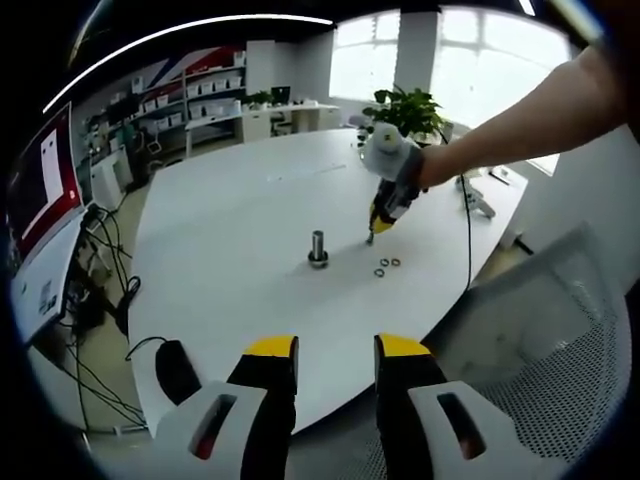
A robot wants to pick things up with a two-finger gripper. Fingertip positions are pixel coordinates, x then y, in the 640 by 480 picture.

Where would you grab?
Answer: [[304, 246], [331, 249]]

